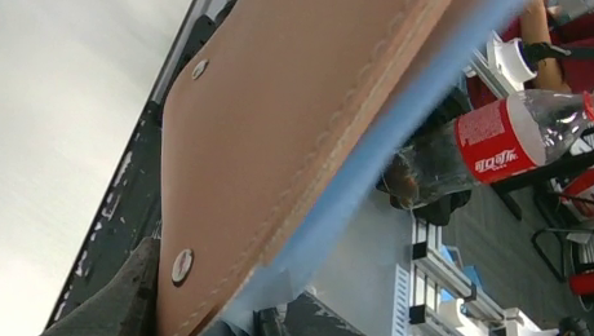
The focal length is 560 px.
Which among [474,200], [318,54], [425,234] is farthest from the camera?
[474,200]

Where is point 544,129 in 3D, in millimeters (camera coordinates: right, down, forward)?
(323, -50, 797)

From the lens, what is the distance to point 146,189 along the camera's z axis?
56.7 centimetres

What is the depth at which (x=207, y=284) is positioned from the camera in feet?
0.34

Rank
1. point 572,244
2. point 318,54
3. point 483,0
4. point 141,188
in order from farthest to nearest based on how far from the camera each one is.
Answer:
point 572,244 → point 141,188 → point 318,54 → point 483,0

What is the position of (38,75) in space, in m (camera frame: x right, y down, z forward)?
(-0.251, -0.090, 0.513)

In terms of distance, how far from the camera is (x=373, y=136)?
3.64 inches

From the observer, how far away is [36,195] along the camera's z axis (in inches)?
18.48

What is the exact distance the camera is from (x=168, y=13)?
2.268 ft

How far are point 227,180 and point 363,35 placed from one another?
0.04 meters

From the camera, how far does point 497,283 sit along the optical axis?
3232 millimetres

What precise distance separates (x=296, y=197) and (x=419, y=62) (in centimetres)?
2.8

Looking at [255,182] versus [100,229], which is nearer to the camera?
[255,182]

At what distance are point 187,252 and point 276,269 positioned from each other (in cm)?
2.3

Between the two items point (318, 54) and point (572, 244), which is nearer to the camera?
point (318, 54)

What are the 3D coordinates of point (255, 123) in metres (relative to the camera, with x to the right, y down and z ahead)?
(-0.009, -0.009, 0.118)

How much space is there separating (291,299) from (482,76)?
1522 mm

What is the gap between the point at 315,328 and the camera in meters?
0.09

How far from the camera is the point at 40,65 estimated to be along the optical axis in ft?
1.70

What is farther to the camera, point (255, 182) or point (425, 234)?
point (425, 234)

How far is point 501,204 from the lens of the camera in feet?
12.36

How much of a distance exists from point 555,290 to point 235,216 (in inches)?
168.61

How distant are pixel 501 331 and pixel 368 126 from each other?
1060mm
